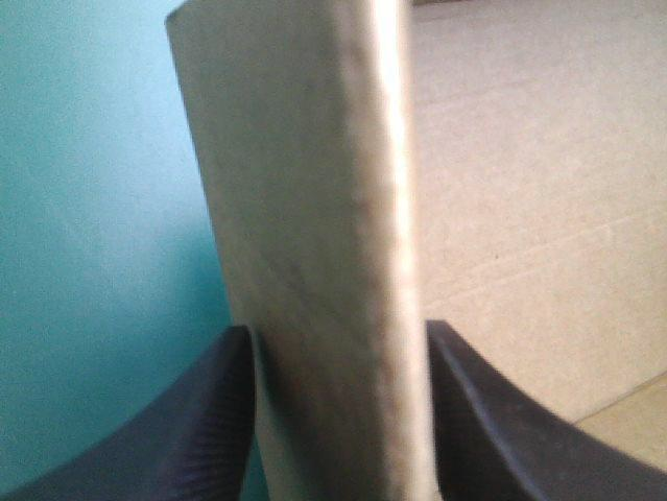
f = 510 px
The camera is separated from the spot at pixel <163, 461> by 6.9 centimeters.
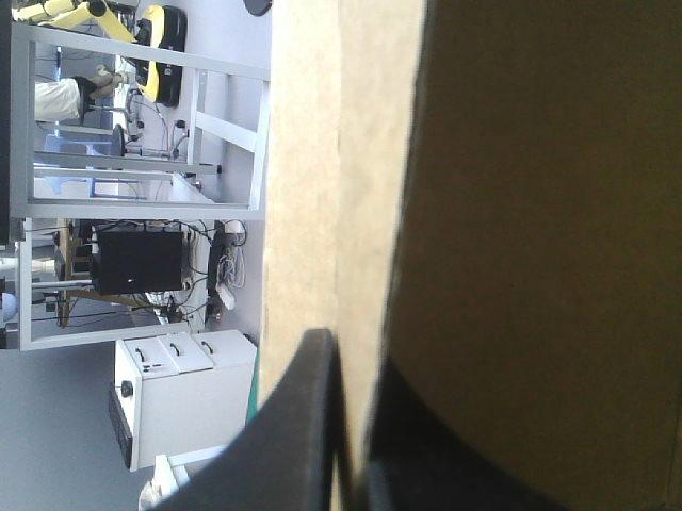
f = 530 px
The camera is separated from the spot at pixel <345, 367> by 9.8 centimeters.
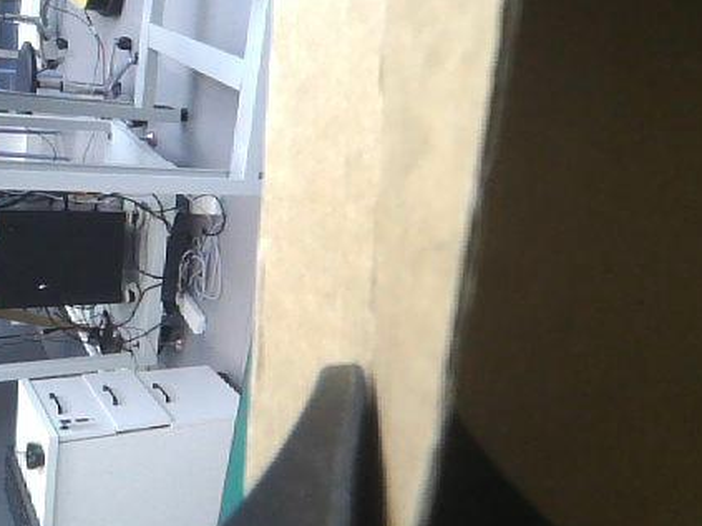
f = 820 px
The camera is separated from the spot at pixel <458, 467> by 8.8 centimeters.
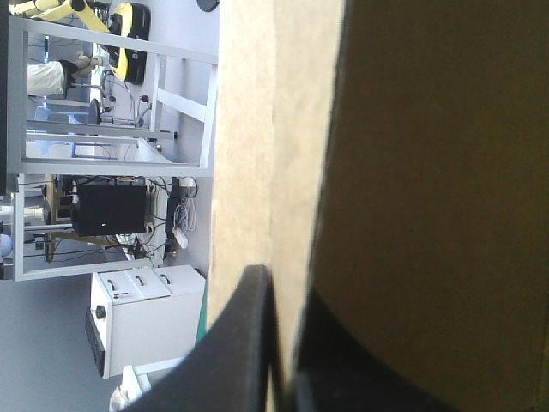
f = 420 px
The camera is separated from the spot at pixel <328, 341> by 7.9 centimeters.
